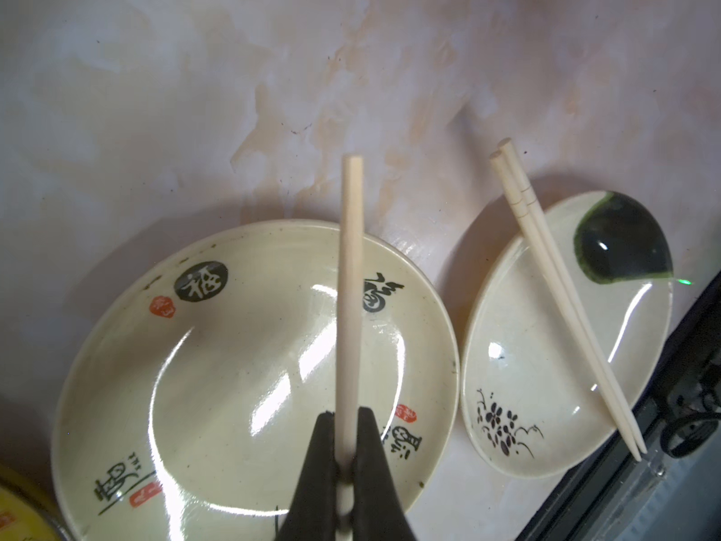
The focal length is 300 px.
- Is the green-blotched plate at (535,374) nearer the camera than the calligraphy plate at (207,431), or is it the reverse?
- The calligraphy plate
